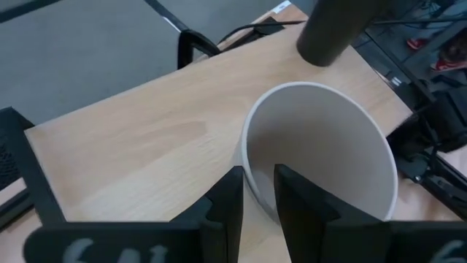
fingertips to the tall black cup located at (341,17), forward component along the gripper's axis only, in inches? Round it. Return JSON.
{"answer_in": 7}
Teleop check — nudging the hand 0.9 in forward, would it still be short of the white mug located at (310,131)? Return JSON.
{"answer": true}
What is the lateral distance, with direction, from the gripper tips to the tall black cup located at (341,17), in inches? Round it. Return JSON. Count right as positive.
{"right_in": 4}
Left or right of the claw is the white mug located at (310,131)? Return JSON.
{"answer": "right"}
